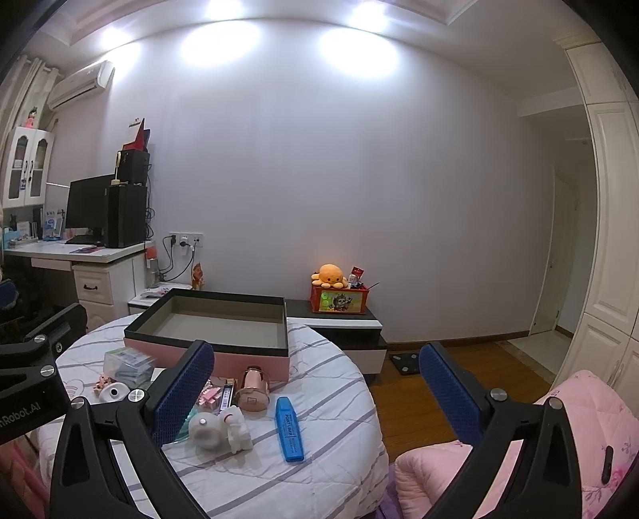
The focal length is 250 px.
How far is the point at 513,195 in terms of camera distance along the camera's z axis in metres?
1.660

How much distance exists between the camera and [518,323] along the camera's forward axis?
2.052 meters

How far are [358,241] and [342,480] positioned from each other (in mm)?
1485

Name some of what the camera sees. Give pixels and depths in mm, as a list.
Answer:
- wood floor (496, 367): 1542 mm

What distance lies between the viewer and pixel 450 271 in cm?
174.4

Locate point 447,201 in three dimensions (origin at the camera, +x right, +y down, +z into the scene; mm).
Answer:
(990, -540, 1601)

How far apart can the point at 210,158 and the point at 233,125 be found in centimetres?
25.4

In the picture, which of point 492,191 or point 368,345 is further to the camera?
point 492,191

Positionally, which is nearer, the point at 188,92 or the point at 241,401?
the point at 241,401

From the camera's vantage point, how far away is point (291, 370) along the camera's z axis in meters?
0.385

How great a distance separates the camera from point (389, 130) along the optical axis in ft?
4.685

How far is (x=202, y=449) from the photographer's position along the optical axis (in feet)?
0.657

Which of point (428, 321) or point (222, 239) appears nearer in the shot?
point (222, 239)

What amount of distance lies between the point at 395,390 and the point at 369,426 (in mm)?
1249

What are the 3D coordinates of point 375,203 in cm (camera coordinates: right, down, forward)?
(39.6, -46.0, 154.2)

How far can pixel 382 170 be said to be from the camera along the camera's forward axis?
149.3 cm

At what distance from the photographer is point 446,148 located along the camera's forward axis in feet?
4.925

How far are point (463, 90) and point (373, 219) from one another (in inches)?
60.60
